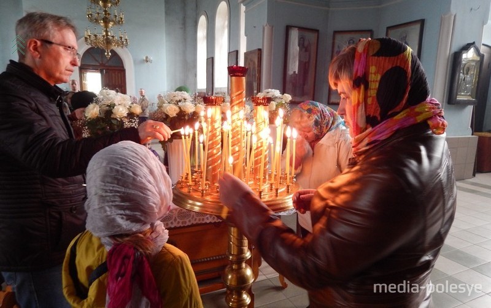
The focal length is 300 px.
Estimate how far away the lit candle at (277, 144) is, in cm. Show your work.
Opposite edges: (277, 116), (273, 180)
Real size ~ 29.6 cm
Size in the image = sqrt((277 - 273)**2 + (180 - 116)**2) = 64 px
Depth = focal length * real size / size in the image = 300 * 29.6 / 64 = 138.8 cm
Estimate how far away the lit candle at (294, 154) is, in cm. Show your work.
Opposite edges: (294, 128), (294, 176)
Real size ~ 21.5 cm
Size in the image = 176 - 128 = 48 px
Depth = focal length * real size / size in the image = 300 * 21.5 / 48 = 134.4 cm
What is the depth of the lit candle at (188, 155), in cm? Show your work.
Opposite edges: (189, 127), (188, 184)
Real size ~ 27.1 cm
Size in the image = sqrt((189 - 188)**2 + (184 - 127)**2) = 57 px
Depth = focal length * real size / size in the image = 300 * 27.1 / 57 = 142.6 cm
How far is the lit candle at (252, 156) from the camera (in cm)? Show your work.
Opposite edges: (253, 134), (250, 184)
Real size ~ 24.0 cm
Size in the image = sqrt((253 - 250)**2 + (184 - 134)**2) = 50 px
Depth = focal length * real size / size in the image = 300 * 24.0 / 50 = 144.0 cm
